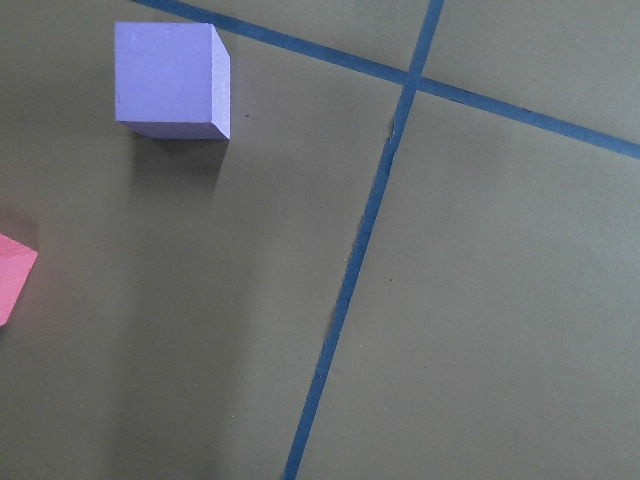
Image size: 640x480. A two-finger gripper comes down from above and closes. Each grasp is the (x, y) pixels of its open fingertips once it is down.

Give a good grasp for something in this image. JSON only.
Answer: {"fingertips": [[154, 21], [197, 149]]}

